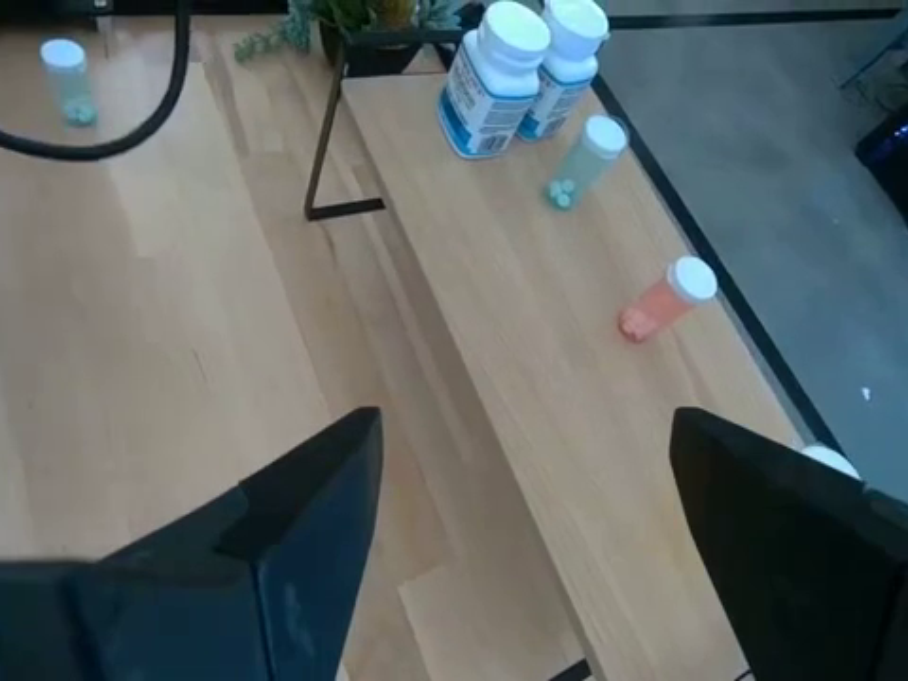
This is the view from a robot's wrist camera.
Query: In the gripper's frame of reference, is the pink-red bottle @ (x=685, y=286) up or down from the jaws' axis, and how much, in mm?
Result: Shift 36 millimeters down.
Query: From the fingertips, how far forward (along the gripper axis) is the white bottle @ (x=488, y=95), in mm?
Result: Roughly 277 millimeters ahead of the tips.
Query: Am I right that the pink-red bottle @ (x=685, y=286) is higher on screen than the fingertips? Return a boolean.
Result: True.
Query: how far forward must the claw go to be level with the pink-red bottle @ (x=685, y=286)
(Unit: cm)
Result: Still 21.8 centimeters.
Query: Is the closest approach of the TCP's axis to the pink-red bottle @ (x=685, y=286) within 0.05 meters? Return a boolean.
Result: False
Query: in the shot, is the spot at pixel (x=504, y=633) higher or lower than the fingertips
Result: The spot at pixel (x=504, y=633) is lower in the shot.
